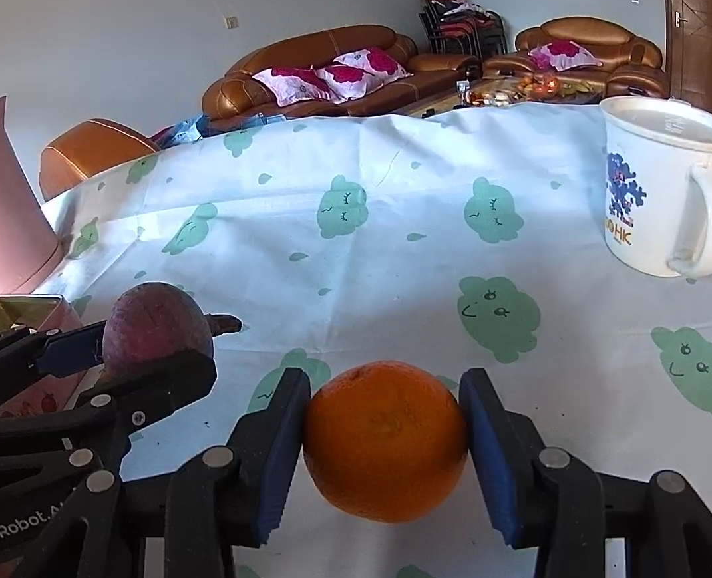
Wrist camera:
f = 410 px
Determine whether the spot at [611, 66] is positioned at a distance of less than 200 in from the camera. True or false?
True.
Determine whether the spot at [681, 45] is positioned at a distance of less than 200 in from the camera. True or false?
True.
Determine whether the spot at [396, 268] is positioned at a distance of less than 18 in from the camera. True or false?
True.
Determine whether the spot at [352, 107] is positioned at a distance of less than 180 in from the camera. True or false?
True.
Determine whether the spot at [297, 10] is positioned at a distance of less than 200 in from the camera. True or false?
True.
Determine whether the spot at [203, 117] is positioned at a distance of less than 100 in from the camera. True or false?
True.
